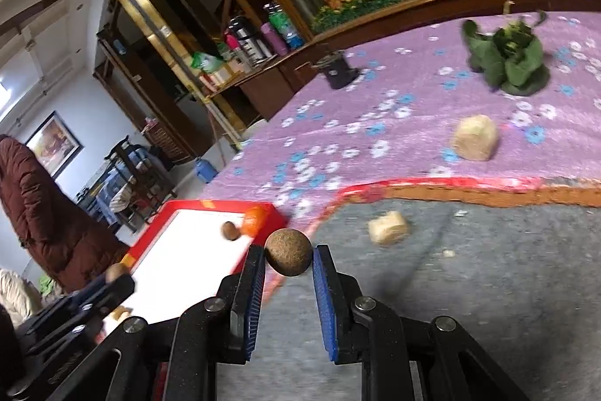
Q: If a sonar at the camera pinged, whose echo would come back last, the small brown fruit near (287, 248) or the brown coat?
[A] the brown coat
[B] the small brown fruit
A: A
Q: In image coordinates where x increases rightward, what sign, negative or positive, does the horizontal displacement from the small brown fruit near (287, 248) to the brown coat have?
[A] positive
[B] negative
A: B
Q: In the horizontal range covered by the brown coat and the small brown fruit near (287, 248), is the small brown fruit near (287, 248) at the right or left end?
[A] left
[B] right
A: B
Q: With fake shallow focus locked on the nearest part of the scene, which of the brown coat or the small brown fruit near (287, 248) would look softer?
[A] the small brown fruit
[B] the brown coat
A: B
